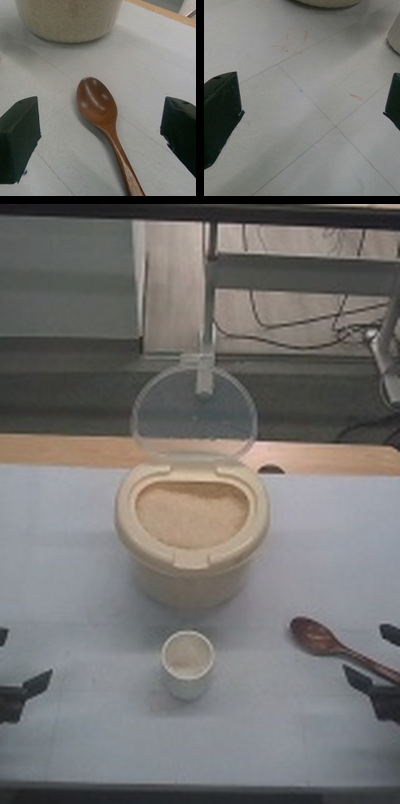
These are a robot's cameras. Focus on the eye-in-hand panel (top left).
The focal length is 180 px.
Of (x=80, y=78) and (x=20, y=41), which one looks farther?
(x=20, y=41)

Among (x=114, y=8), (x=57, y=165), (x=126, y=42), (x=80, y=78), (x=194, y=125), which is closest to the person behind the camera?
(x=194, y=125)

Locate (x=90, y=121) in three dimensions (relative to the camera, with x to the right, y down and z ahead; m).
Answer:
(-0.008, 0.024, 0.182)

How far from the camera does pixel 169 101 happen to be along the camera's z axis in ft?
0.304

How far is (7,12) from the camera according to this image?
0.344 metres

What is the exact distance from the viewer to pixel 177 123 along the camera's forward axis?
0.086 metres

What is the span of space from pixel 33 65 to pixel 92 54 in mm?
92

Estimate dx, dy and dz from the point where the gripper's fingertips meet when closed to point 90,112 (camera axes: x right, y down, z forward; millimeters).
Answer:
(-8, 9, 73)

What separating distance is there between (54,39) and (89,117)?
15.0cm

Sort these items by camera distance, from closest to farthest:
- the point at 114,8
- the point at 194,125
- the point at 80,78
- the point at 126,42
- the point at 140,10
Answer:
1. the point at 194,125
2. the point at 80,78
3. the point at 114,8
4. the point at 126,42
5. the point at 140,10

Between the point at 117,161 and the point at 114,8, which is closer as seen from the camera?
the point at 117,161

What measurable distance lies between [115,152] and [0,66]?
7.47 inches

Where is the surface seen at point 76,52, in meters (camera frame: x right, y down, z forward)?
(-0.034, -0.071, 0.275)

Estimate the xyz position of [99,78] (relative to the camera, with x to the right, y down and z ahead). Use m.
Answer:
(0.001, -0.027, 0.242)

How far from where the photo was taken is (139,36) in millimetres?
329

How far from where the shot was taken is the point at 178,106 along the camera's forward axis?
0.087 m

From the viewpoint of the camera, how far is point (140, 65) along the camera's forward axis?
27.1 cm

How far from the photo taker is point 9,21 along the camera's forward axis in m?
0.322

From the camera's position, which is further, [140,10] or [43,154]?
[140,10]

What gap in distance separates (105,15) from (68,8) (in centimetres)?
5.9

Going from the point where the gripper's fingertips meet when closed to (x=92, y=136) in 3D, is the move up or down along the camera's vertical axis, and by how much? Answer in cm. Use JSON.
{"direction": "down", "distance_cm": 3.3}

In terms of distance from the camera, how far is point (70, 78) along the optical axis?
23.5 centimetres

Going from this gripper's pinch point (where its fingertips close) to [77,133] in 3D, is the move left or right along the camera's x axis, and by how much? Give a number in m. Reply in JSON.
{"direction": "left", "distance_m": 0.022}

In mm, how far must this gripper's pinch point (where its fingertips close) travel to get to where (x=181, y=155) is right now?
51

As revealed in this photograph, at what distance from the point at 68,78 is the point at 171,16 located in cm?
37.3

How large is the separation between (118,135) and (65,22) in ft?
0.549

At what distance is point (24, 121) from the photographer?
0.248 feet
